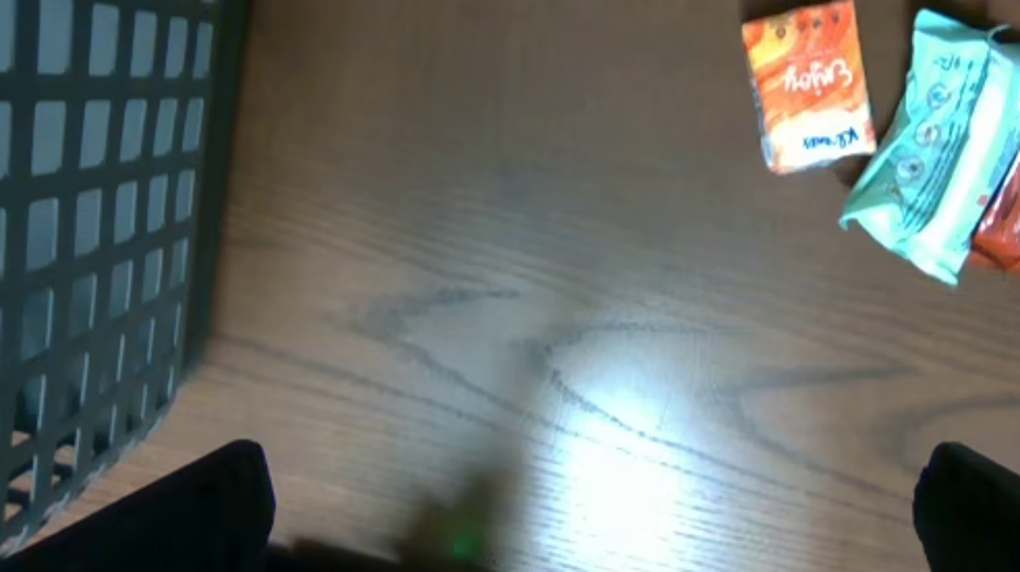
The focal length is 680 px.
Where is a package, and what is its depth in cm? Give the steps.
Position in the image: (805, 54)
Edge pixels: (796, 10), (823, 161)
Size in the image = √((823 − 796)² + (161 − 10)²) = 153 px
True size ≈ 7.1 cm
Distance from the camera = focal length × true size / size in the image = 680 × 7.1 / 153 = 31.6 cm
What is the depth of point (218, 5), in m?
0.330
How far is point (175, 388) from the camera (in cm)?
38.8
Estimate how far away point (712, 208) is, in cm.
36.6
